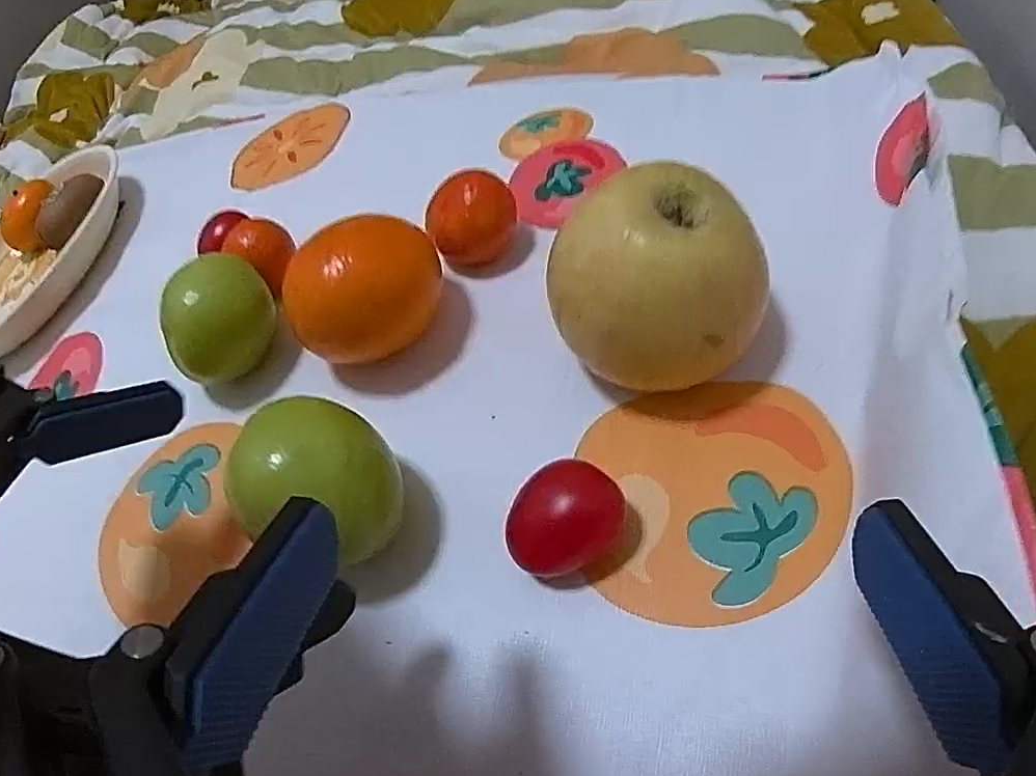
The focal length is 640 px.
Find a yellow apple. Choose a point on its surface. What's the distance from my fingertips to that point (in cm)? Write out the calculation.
Where the fingertips would meet: pixel (594, 502), depth ≈ 12.9 cm
Yellow apple: pixel (654, 266), depth ≈ 17.5 cm
Ahead = object depth − fingertip depth = 17.5 − 12.9 = 4.6 cm
Right of the fingertips ≈ 1.7 cm
Down from the fingertips ≈ -5.3 cm
Distance = √(ahead² + right² + down²) = √(4.6² + 1.7² + (-5.3)²) = 7.2 cm
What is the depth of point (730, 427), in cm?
19.9
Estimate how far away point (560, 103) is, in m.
0.332
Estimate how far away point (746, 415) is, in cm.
20.1
